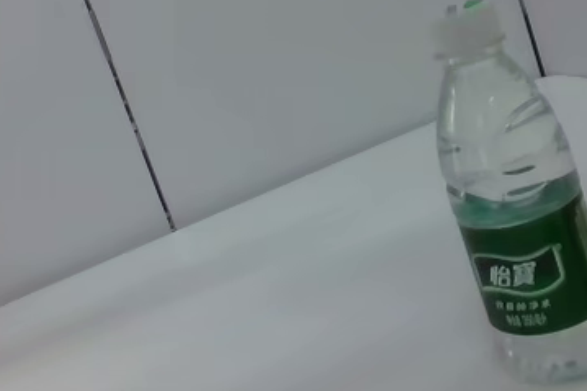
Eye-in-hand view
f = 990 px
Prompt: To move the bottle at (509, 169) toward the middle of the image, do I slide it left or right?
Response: Left.

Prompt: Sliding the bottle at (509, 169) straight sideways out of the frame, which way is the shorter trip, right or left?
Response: Right.

